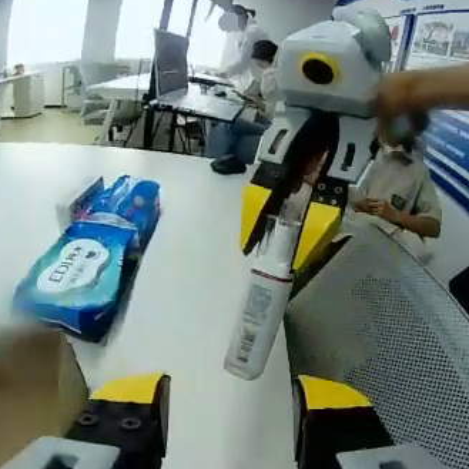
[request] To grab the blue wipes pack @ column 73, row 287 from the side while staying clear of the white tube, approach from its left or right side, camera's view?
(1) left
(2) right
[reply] 1
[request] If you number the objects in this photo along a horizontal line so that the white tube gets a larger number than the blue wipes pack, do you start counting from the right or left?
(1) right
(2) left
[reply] 2
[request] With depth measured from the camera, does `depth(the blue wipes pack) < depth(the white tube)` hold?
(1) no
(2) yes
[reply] 1
